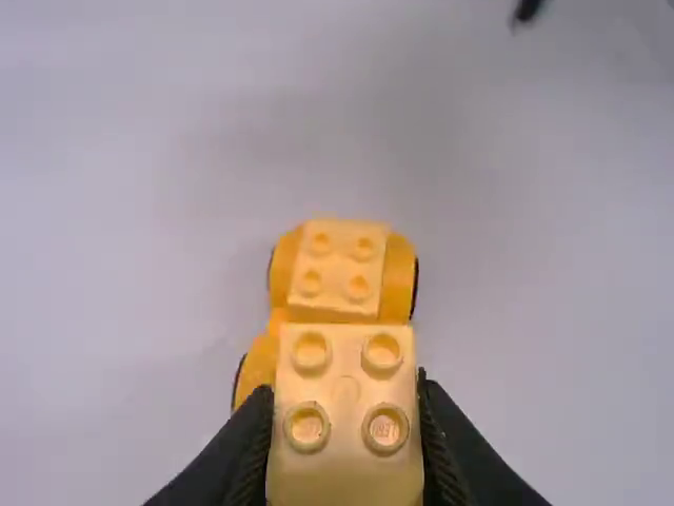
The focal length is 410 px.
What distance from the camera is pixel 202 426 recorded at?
15.8 cm

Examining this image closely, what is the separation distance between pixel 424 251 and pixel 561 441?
95 millimetres

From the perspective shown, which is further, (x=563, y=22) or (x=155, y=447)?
(x=563, y=22)

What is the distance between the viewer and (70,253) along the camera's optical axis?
0.657 ft

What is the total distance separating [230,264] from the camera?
0.643 ft

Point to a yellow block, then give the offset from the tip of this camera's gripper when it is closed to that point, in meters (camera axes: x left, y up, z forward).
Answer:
(345, 364), offset (0.000, 0.010, -0.002)

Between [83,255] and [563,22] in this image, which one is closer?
[83,255]

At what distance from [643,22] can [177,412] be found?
15.18 inches

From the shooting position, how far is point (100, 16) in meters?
0.310

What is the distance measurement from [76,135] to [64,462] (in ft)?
0.603

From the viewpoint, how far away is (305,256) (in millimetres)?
150

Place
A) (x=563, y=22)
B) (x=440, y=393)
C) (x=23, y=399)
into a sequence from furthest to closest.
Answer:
(x=563, y=22)
(x=23, y=399)
(x=440, y=393)

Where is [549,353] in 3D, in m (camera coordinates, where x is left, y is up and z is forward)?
(-0.085, -0.040, 0.171)

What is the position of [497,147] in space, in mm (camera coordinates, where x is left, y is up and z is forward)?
(-86, 62, 233)

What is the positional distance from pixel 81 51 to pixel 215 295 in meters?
0.230

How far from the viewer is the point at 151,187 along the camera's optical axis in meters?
0.222

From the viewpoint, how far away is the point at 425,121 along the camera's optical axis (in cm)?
24.4

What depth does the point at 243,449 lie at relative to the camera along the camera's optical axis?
6.5cm
